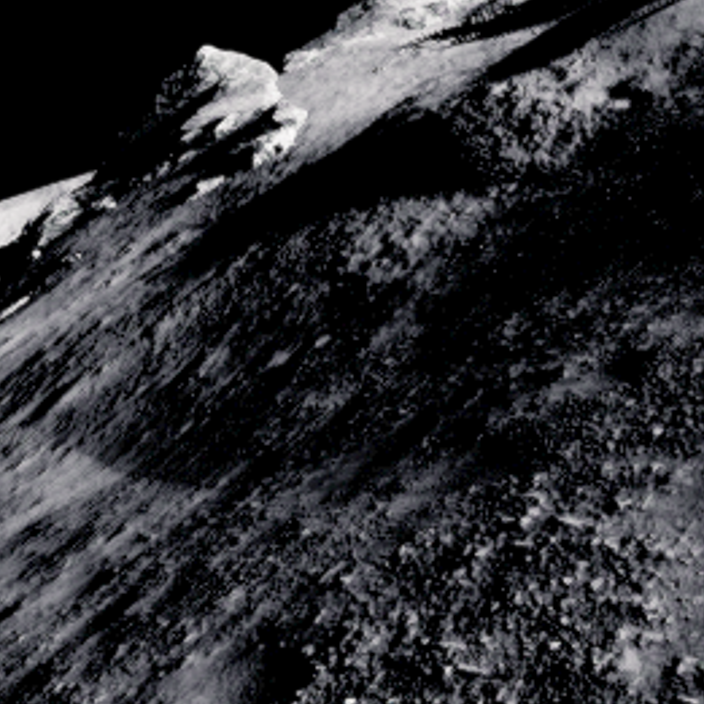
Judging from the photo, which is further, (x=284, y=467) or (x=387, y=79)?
(x=387, y=79)

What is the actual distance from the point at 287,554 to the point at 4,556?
617 cm

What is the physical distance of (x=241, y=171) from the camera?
44.3 metres

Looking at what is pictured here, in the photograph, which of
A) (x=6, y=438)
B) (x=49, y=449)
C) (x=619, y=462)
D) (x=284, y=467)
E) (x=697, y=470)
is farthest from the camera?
(x=6, y=438)

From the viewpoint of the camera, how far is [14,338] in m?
31.1

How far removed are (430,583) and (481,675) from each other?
3.30 ft

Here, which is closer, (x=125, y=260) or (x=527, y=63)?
(x=527, y=63)

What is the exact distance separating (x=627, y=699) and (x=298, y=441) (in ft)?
23.0

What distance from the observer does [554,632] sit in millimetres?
3490

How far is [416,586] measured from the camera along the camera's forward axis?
4.48 m

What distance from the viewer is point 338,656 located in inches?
163

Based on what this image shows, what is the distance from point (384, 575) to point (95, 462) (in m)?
10.7

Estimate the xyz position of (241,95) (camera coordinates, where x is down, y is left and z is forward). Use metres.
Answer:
(-19.00, 8.25, 61.03)

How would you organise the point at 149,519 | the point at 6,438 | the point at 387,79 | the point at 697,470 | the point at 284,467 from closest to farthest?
the point at 697,470 < the point at 284,467 < the point at 149,519 < the point at 6,438 < the point at 387,79

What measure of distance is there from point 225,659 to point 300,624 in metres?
0.43

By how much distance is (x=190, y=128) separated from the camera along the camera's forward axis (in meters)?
59.1

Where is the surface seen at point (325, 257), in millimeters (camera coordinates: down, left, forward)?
(-2212, 669, 19447)

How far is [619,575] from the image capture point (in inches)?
145

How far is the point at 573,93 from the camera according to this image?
21032 millimetres

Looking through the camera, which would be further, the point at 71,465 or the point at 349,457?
the point at 71,465

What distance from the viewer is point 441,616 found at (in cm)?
404

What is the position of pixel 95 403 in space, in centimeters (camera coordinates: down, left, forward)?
(102, 558, 1858)

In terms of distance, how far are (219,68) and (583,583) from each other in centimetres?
7519
